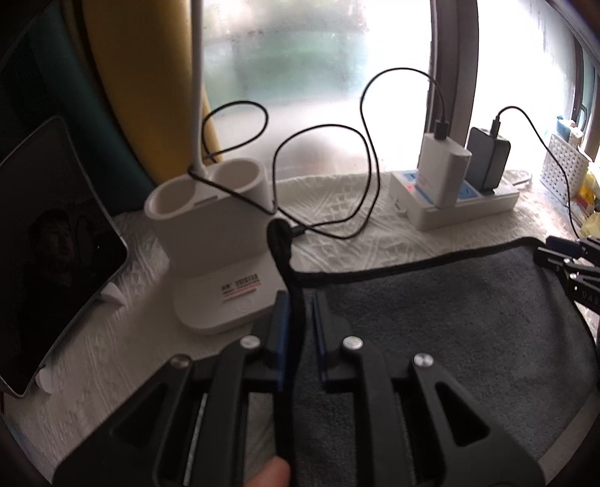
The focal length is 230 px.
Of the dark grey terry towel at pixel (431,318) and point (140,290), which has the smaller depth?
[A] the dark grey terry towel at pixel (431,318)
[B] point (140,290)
A
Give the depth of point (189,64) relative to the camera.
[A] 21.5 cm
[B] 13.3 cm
B
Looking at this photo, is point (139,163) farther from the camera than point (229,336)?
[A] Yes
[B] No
A
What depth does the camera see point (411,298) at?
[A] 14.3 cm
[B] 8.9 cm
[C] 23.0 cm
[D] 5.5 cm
A
